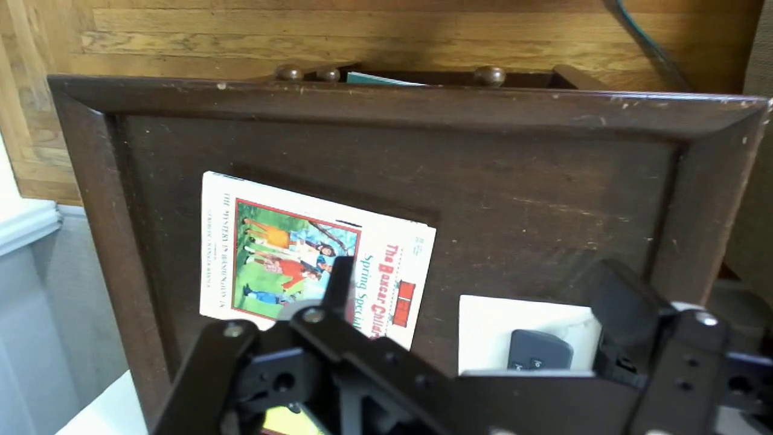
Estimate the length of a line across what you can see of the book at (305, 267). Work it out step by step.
True span ≈ 20.8 cm
Endpoints: (201, 242), (421, 295)
Apparent span = √((421 − 201)² + (295 − 242)²) = 226 px
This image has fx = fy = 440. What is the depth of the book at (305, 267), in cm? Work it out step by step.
Depth = focal length × true span ÷ apparent span = 440 × 20.8 ÷ 226 = 40.5 cm
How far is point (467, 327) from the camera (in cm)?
38.1
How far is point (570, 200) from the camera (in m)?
0.323
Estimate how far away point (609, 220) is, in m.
0.322
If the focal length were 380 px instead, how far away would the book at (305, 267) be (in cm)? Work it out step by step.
Depth = focal length × true span ÷ apparent span = 380 × 20.8 ÷ 226 = 35.0 cm
